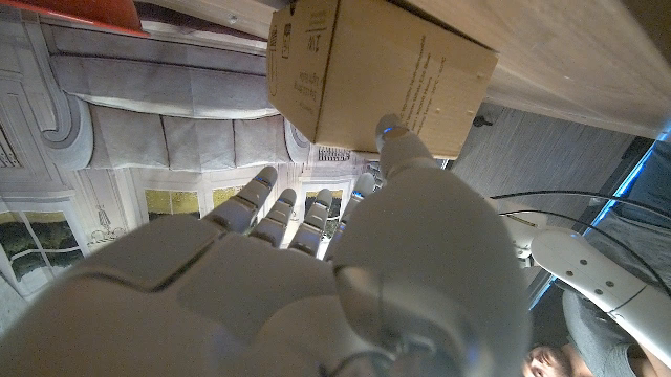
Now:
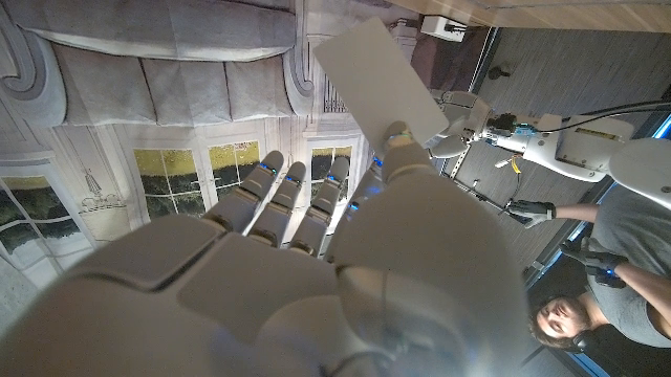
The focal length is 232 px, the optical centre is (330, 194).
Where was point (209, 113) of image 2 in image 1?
[216, 161]
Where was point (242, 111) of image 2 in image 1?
[245, 159]
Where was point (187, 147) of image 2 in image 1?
[193, 189]
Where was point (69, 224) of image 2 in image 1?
[77, 254]
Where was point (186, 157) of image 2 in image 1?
[191, 198]
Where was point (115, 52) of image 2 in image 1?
[141, 110]
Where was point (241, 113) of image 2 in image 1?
[244, 161]
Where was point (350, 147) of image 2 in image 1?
[341, 190]
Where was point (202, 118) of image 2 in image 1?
[210, 165]
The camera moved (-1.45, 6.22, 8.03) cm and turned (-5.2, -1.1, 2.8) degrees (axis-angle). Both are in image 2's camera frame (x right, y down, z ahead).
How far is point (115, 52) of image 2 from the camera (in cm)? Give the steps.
Same point in image 1: (141, 110)
Lens distortion: small, but non-square pixels can throw off triangulation
Depth ~ 53.7 cm
